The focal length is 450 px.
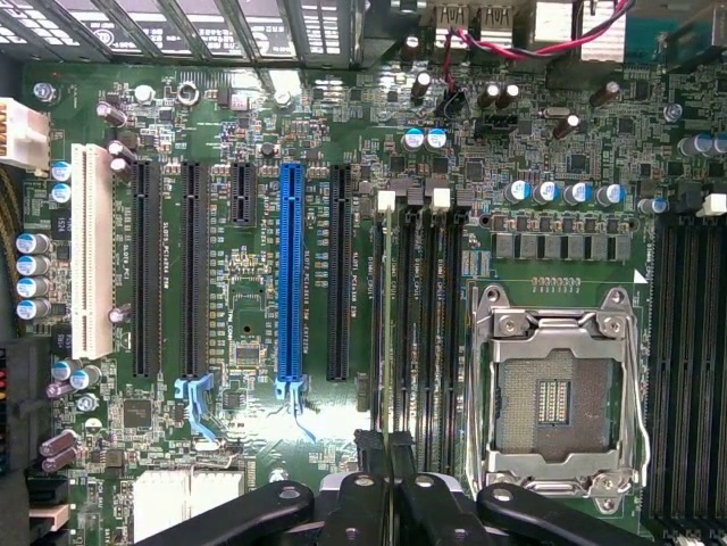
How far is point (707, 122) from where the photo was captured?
7.85 inches

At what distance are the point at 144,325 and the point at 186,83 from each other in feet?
0.347

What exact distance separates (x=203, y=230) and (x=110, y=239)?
40 millimetres

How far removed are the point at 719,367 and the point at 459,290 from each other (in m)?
0.125

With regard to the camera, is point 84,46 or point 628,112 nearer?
point 84,46

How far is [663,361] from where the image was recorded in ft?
0.659

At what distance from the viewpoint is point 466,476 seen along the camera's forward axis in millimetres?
200

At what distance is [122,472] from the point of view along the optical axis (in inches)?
7.75

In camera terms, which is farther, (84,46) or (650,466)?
(650,466)

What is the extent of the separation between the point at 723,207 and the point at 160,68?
0.243m

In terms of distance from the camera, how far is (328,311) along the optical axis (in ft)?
0.640

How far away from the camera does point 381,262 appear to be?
0.641 feet

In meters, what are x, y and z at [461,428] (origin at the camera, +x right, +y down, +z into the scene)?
(0.044, 0.067, 0.199)

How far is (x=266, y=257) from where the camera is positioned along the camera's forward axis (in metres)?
0.195

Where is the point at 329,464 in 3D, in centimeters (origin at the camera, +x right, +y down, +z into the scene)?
(-1.5, 8.3, 19.9)

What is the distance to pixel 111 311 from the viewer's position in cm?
18.3

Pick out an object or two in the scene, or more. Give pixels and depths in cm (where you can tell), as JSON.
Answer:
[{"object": "empty processor socket", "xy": [556, 397], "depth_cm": 19.9}, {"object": "ram", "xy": [387, 331]}]
